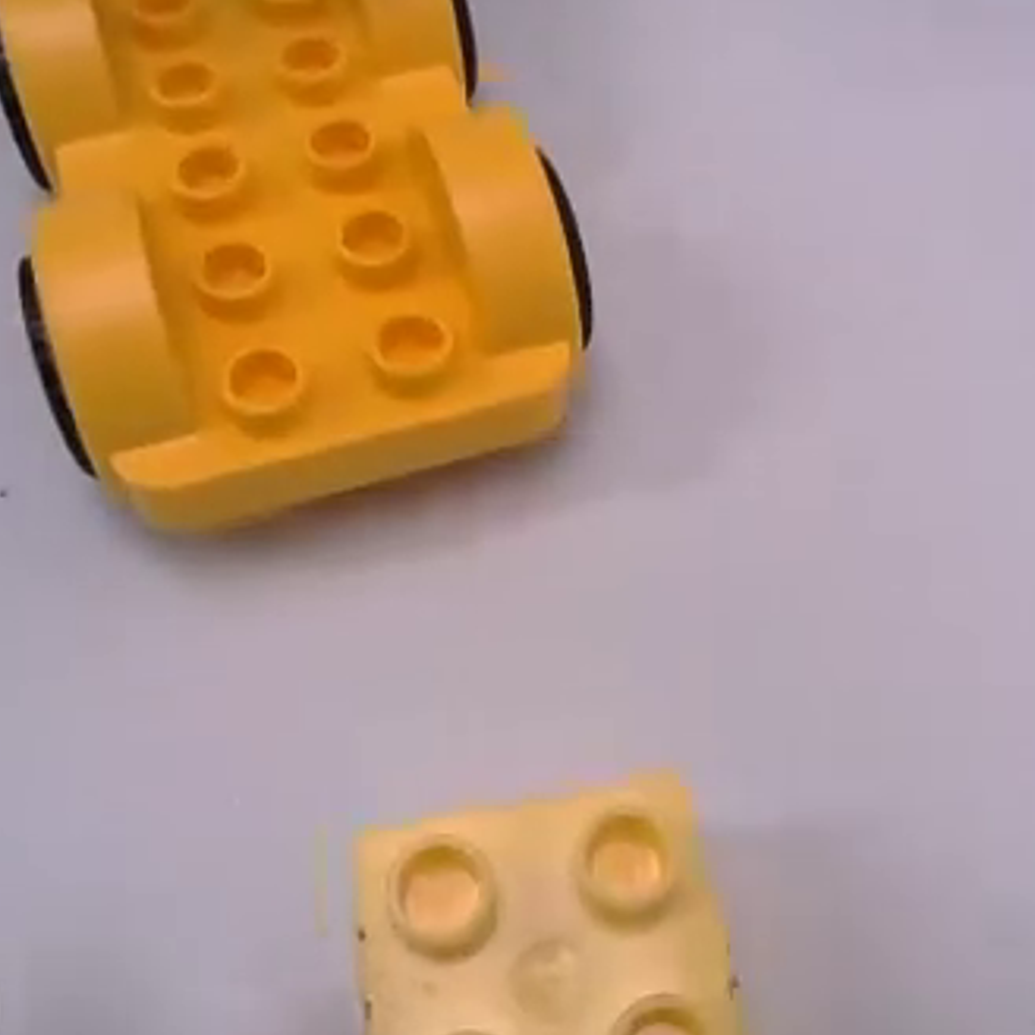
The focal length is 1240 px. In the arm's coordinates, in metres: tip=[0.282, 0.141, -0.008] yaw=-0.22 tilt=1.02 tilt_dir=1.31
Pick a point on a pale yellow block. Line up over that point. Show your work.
Pale yellow block: at (555, 992)
Going straight down, the gripper lands at: (586, 974)
Gap right in the image ≈ -0.003 m
Gap up in the image ≈ -0.001 m
Image right, in the arm's axes = (cos(yaw), sin(yaw)) = (cos(-0.22), sin(-0.22)) = (0.976, -0.218)
Image up, in the arm's axes = (-sin(yaw), cos(yaw)) = (0.218, 0.976)
Move = gap right * image right + gap up * image up = -0.003 * (0.976, -0.218) + (-0.001) * (0.218, 0.976) = (-0.003, 0.000) m
Goal = tip + move = (0.282, 0.141) + (-0.003, 0.000) = (0.279, 0.141) m
Distance to move = sqrt((-0.003)^2 + 0.000^2) = 0.003 m
Lined up already (within 0.02 m)? 0.003 < 0.02, so yes
